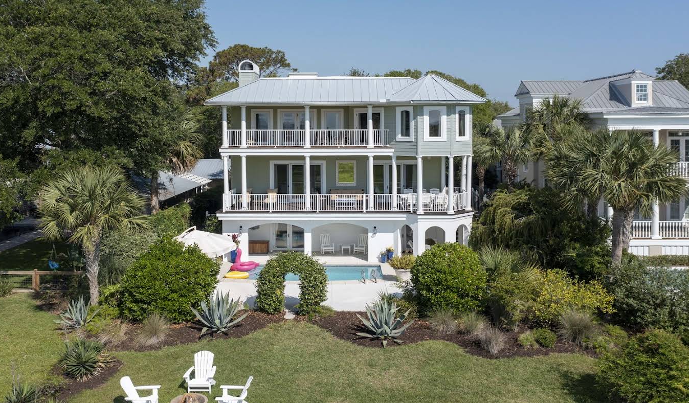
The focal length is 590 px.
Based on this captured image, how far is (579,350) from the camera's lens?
14.5 meters

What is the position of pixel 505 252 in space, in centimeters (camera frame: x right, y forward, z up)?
(499, 1823, -158)

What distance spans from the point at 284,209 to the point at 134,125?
286 inches

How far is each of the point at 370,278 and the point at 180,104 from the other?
1666 cm

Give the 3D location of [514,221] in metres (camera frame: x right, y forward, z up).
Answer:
(6.29, 21.72, -0.75)

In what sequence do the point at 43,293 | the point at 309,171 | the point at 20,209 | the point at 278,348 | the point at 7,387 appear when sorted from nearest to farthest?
the point at 7,387, the point at 278,348, the point at 43,293, the point at 309,171, the point at 20,209

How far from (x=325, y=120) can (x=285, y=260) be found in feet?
40.3

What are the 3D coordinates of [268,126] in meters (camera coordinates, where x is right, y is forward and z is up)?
(-3.64, 27.91, 3.57)

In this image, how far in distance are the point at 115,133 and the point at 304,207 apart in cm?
850

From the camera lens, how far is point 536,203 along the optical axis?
2158 centimetres

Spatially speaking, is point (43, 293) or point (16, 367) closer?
point (16, 367)

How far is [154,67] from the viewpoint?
2794 cm

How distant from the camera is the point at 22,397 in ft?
37.3

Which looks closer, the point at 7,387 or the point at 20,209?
the point at 7,387

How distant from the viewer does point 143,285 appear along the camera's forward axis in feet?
52.8

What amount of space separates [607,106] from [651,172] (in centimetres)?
1120

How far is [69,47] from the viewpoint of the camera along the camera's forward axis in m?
20.2

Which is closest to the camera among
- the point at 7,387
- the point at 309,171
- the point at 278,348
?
the point at 7,387

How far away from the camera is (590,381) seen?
1267 cm

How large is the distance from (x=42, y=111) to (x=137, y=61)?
4.03m

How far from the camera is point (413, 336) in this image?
611 inches

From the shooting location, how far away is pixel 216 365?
45.2 ft

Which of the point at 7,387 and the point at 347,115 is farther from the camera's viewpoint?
the point at 347,115
